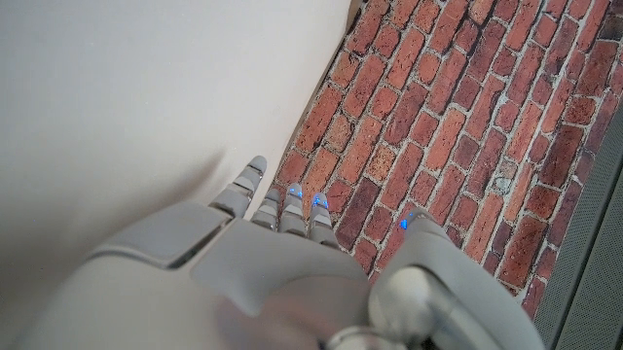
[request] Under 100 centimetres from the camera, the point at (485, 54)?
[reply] Yes
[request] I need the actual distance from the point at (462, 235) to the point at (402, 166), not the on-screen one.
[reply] Around 24.7 centimetres
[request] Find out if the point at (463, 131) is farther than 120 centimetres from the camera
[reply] No
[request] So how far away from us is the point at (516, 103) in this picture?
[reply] Around 64.2 centimetres
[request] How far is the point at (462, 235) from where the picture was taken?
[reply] Around 60.7 centimetres
